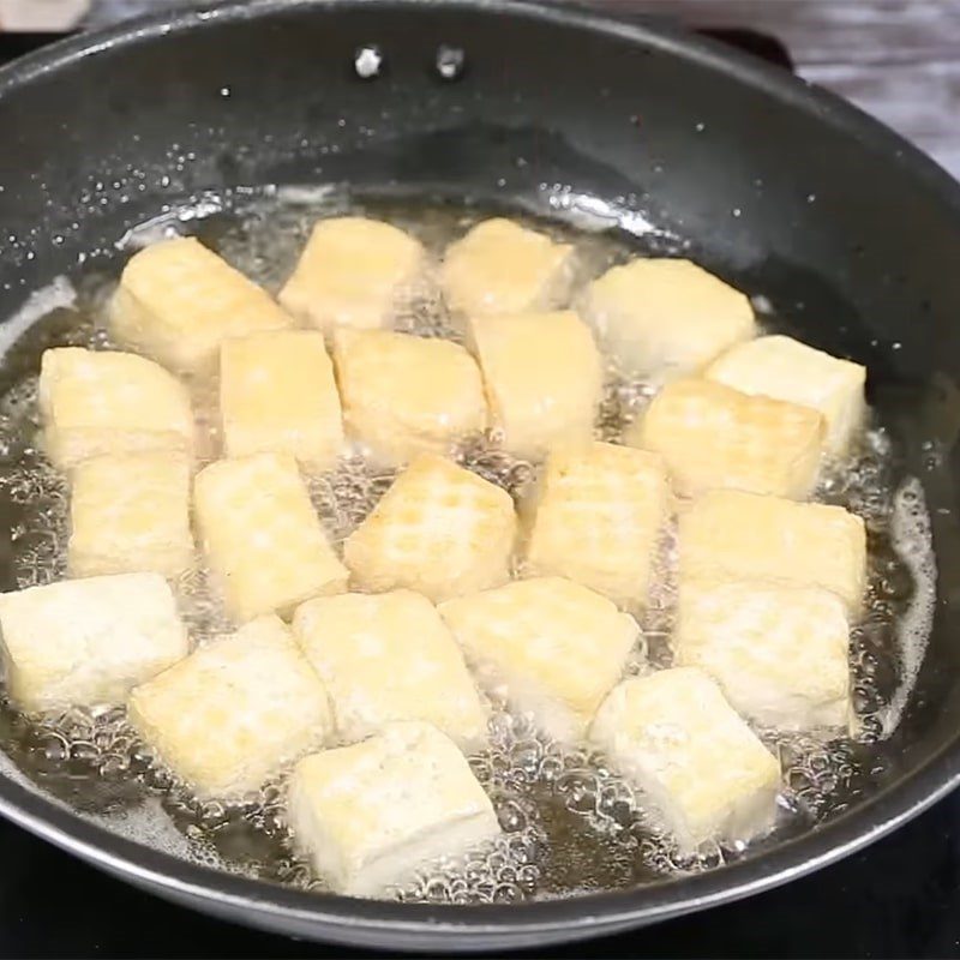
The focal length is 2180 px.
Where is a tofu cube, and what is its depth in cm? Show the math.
Pixel: (388, 808)
Endpoints: (292, 829), (481, 789)
Apparent span = sqrt((481 - 292)**2 + (829 - 789)**2) = 193 px
True span ~ 4.0 cm
Distance = focal length * true span / apparent span = 2180 * 4.0 / 193 = 45.2 cm
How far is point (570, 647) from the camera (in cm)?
48.4
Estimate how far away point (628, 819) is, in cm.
47.4
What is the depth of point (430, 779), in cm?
45.1
